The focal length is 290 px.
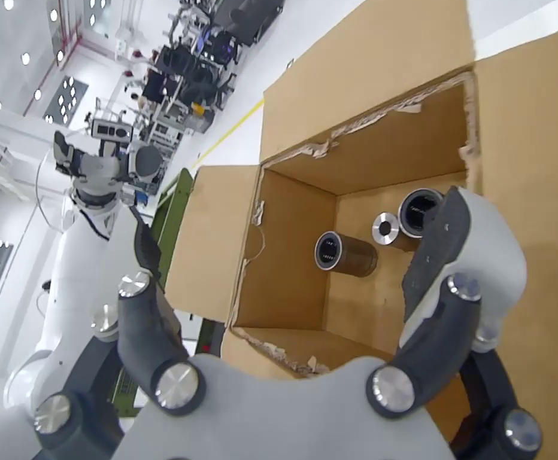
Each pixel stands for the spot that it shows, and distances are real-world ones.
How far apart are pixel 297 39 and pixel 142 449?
2749mm

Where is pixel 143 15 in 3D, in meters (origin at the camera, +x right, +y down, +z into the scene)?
(-2.740, -4.219, 5.131)

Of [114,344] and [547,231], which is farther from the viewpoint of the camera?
[547,231]

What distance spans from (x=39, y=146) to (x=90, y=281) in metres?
6.323

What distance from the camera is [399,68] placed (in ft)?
0.716

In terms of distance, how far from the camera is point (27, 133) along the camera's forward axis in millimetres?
4846

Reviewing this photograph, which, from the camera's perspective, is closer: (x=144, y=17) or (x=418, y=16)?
(x=418, y=16)

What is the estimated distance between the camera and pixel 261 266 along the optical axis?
40.8 cm

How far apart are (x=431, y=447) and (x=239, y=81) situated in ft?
13.000

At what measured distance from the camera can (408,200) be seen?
0.960 feet

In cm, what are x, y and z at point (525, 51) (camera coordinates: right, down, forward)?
(14.3, -10.2, 13.7)

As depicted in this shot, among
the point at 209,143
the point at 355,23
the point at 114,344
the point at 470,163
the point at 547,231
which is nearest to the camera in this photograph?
the point at 114,344

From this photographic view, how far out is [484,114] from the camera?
15.5cm

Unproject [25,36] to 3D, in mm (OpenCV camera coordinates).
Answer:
(-4811, -3574, 4793)

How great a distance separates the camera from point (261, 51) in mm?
3023

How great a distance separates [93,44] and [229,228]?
25.511 ft

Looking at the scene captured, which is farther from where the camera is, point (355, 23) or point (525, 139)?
point (355, 23)

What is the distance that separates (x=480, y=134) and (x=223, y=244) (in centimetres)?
34.1

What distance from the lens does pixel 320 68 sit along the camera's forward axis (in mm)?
317

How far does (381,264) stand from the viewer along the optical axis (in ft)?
1.273

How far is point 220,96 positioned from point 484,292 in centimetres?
428.7

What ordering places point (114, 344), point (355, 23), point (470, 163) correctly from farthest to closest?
point (355, 23) > point (470, 163) > point (114, 344)

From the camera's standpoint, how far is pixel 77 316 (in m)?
0.509
